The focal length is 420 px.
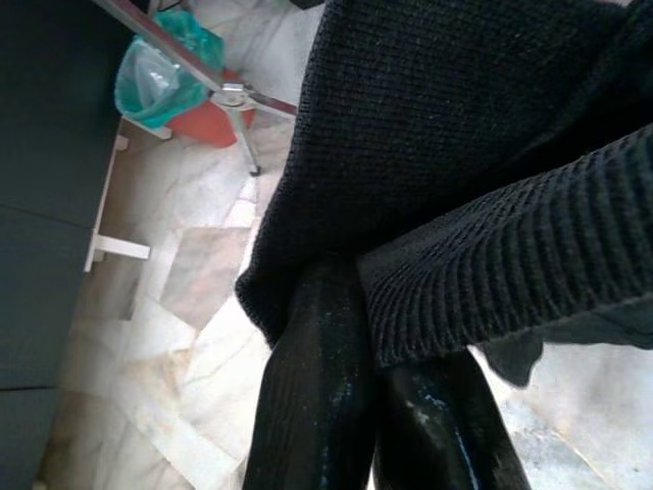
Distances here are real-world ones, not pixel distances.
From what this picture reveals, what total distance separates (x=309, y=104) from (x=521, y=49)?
35 mm

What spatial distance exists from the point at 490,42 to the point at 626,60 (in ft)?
0.076

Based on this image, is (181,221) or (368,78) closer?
(368,78)

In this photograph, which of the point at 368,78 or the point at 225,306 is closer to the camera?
the point at 368,78

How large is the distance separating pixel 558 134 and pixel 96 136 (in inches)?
41.64

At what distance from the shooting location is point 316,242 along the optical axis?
0.082 metres

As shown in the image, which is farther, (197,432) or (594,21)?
(197,432)

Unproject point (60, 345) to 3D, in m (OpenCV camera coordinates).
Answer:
(-0.577, 0.219, 0.879)

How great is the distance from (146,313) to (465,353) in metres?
1.138

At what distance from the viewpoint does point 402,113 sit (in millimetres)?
67

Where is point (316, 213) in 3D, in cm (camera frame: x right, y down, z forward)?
(-0.2, -0.6, 7.7)

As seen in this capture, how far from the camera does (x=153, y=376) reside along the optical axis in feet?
3.281

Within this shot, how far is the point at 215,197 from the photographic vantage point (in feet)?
3.404

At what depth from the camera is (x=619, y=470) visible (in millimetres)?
535

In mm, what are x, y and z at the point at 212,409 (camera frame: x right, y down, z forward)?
(-251, 358, 883)

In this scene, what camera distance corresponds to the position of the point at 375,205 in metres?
0.080

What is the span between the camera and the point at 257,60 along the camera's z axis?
106.2 centimetres

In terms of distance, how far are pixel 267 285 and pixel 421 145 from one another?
0.042m

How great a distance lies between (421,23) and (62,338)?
3.407 ft

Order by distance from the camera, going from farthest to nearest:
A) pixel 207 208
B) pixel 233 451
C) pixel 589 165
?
pixel 207 208 > pixel 233 451 > pixel 589 165

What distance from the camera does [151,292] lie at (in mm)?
1084

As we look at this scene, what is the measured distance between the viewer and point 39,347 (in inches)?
33.38

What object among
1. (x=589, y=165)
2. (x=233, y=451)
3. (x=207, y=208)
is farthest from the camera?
(x=207, y=208)
